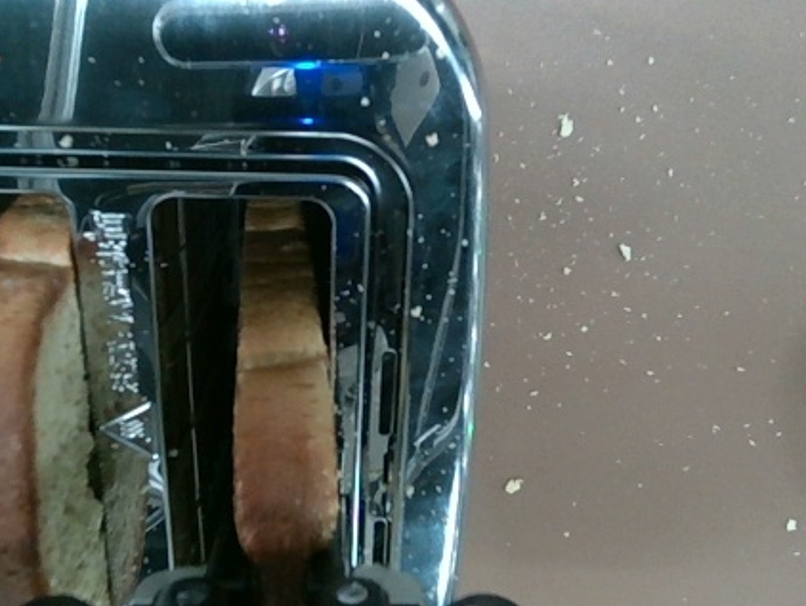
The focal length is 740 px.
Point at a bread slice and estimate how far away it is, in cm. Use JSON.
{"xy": [285, 421], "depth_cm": 13.4}
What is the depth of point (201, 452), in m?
0.183
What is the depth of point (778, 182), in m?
0.328
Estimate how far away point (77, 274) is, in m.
0.149
